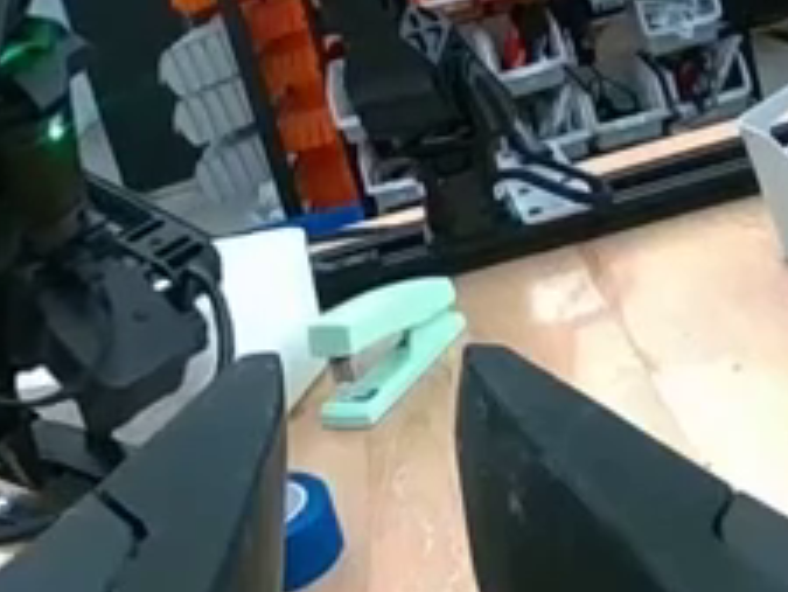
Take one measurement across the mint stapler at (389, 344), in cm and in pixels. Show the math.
Physical span: about 6.1 cm
Opposite edges: (379, 287), (399, 397)
Apparent span = sqrt((399 - 379)^2 + (397 - 287)^2) = 112 px
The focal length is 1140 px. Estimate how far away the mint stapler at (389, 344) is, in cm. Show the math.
Distance from the camera = focal length * physical span / apparent span = 1140 * 6.1 / 112 = 62.1 cm
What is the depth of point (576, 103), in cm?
233.4
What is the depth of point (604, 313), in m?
0.631
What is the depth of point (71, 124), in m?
0.458
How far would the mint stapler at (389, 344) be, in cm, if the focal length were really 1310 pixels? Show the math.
Distance from the camera = focal length * physical span / apparent span = 1310 * 6.1 / 112 = 71.3 cm
